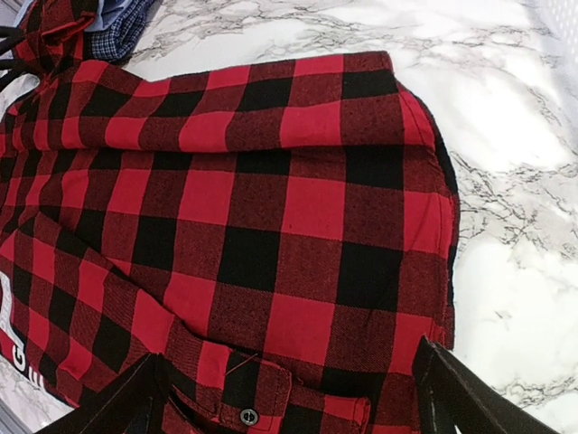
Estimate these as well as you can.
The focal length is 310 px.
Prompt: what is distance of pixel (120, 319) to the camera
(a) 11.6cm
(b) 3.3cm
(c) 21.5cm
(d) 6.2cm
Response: c

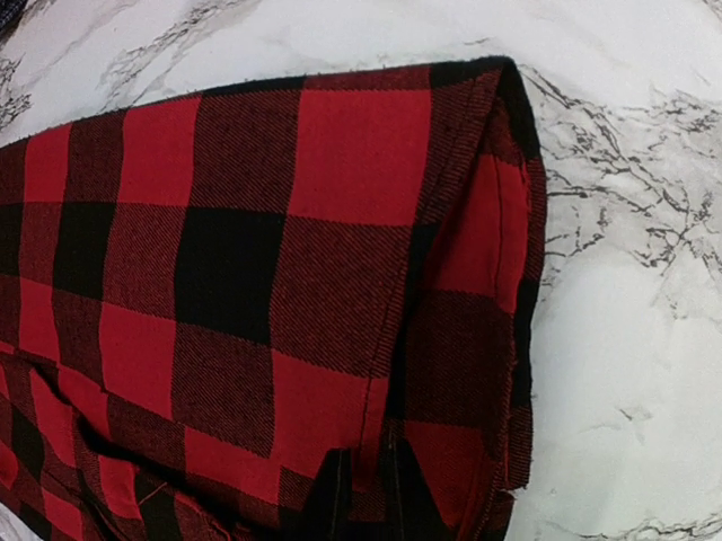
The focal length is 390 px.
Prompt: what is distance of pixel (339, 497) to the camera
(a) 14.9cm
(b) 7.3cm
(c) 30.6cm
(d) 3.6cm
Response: b

